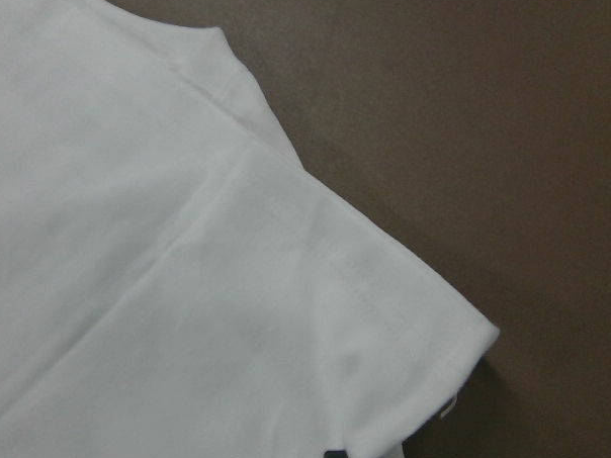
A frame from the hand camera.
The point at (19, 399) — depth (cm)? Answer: The point at (19, 399) sits about 19.2 cm away.
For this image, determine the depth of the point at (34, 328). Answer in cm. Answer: It's 19.9 cm away.
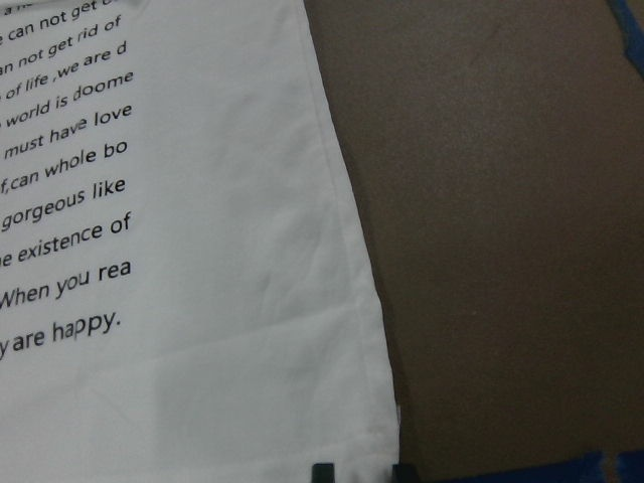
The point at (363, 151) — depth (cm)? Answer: The point at (363, 151) sits about 19.8 cm away.
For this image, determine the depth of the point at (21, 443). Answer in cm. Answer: It's 19.6 cm away.
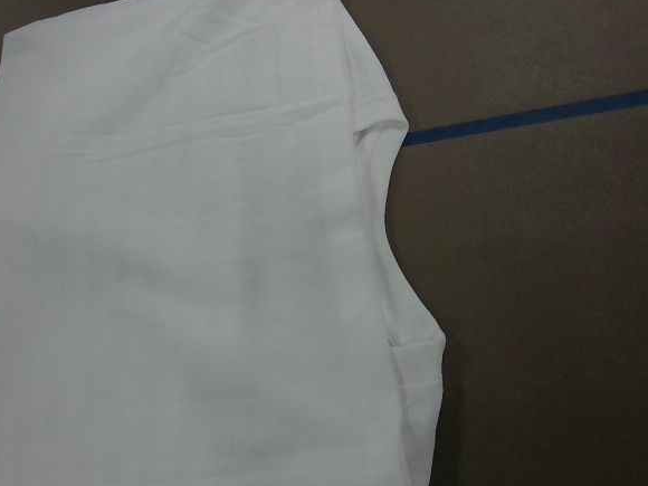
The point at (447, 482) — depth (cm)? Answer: The point at (447, 482) sits about 25.7 cm away.
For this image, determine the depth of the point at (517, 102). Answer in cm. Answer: It's 32.3 cm away.
